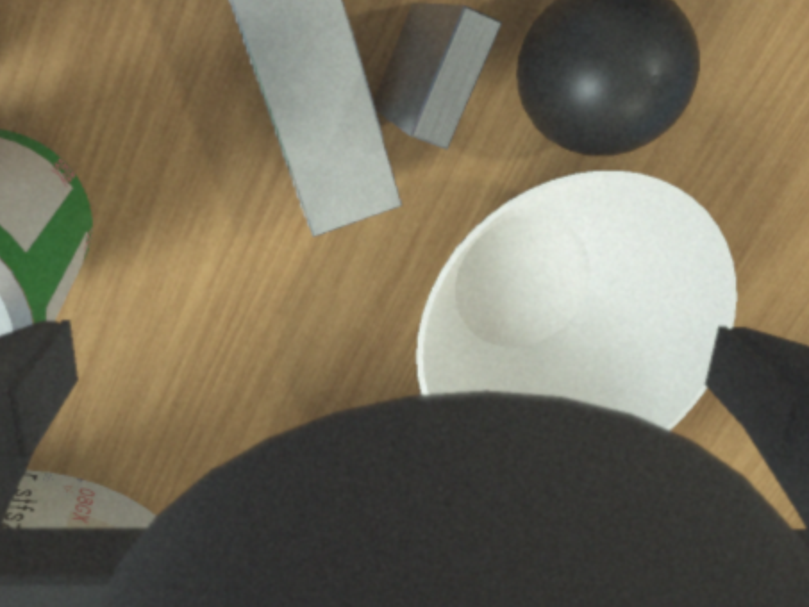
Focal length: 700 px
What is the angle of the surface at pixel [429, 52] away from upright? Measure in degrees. 0°.
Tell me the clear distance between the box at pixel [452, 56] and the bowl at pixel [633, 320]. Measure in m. 0.031m.
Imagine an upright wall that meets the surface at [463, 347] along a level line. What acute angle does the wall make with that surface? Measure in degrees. 31°.
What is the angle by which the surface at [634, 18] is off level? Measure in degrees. 39°.
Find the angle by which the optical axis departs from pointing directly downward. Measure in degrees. 29°.
